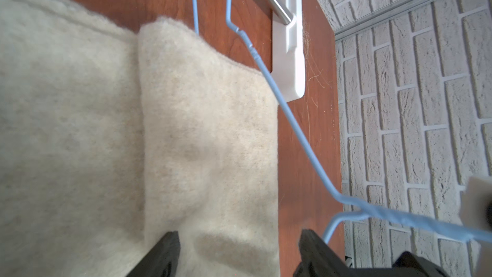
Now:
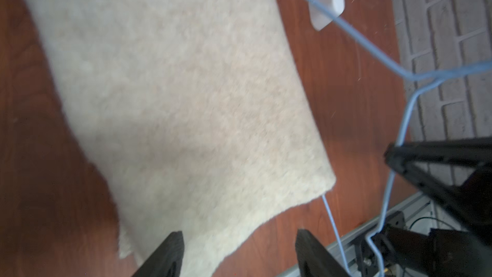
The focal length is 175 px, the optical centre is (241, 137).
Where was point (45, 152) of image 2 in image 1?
out of view
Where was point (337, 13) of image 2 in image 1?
[297, 96]
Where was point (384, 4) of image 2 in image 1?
[332, 86]
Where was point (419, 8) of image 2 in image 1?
[355, 97]
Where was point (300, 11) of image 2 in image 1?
hidden
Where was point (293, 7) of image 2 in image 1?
hidden
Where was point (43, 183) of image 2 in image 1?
out of view
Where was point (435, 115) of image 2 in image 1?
[362, 193]
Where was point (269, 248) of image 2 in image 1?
out of view
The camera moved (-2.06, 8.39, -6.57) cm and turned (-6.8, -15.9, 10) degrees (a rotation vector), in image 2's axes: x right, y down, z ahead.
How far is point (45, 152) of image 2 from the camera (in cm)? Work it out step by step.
Match in image 1: out of view, so can't triangulate
Depth by eye ≈ 13.1 cm
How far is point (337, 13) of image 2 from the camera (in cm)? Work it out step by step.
Match in image 1: (297, 96)
Lens distortion: small, but non-square pixels can throw off triangulation
Depth by eye ≈ 28.4 cm
